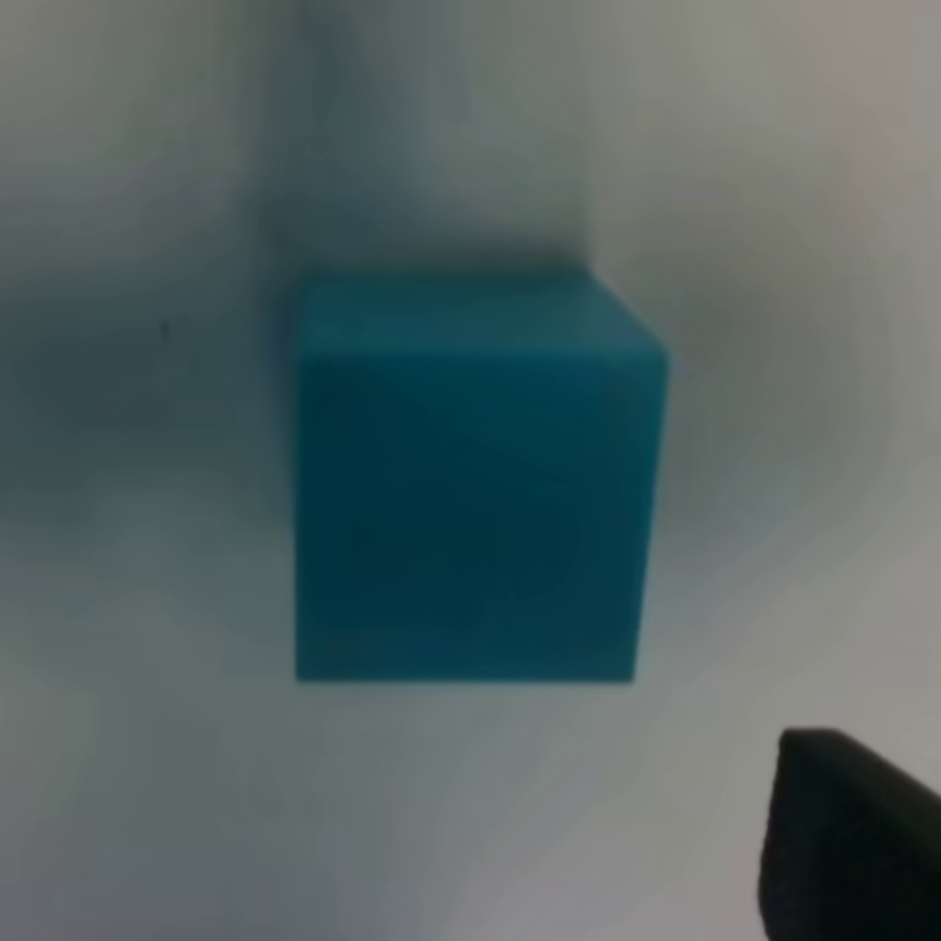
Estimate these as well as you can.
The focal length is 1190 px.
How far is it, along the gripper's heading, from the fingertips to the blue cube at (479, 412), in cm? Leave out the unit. 2.4
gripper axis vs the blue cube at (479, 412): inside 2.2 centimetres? No.
